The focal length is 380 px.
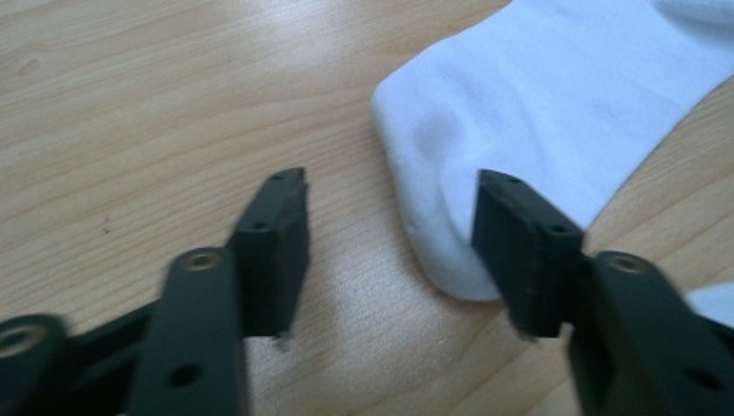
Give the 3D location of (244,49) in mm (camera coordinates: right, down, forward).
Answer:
(-51, -66, 157)

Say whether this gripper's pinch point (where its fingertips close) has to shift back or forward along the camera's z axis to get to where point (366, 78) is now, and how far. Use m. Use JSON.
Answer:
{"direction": "forward", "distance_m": 0.036}

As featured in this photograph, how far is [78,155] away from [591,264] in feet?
0.535

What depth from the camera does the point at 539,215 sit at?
76 mm

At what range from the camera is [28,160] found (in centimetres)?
13.5

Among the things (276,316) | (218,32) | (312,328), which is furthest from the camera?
(218,32)

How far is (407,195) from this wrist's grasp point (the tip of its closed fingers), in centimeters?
0.6

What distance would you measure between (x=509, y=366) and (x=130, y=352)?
9.0 cm

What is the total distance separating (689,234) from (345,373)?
4.49 inches

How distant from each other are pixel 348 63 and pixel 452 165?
69 millimetres

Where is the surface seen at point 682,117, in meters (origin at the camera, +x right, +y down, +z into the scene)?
(0.115, -0.033, 0.136)

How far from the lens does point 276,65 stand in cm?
15.2

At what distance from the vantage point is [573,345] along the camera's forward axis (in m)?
0.072

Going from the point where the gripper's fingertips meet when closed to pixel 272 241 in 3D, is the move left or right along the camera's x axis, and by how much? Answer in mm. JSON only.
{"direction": "left", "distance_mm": 28}

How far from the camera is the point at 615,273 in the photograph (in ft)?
0.219

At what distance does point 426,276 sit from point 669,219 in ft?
0.265

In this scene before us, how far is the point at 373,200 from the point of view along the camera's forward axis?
125 millimetres

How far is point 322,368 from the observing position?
103 mm

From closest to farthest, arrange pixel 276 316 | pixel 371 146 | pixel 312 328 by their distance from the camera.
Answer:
pixel 276 316 → pixel 312 328 → pixel 371 146

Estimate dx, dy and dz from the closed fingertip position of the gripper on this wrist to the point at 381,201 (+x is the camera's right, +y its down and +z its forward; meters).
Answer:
(-0.005, -0.004, 0.013)

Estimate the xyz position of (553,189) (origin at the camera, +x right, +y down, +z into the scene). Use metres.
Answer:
(0.061, -0.006, 0.123)

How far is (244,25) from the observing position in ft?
0.534

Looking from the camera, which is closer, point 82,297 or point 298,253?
point 298,253

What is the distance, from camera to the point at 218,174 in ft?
0.427

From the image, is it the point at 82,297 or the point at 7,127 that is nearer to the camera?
the point at 82,297

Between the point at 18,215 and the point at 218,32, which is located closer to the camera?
the point at 18,215

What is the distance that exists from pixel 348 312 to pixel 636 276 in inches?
2.78
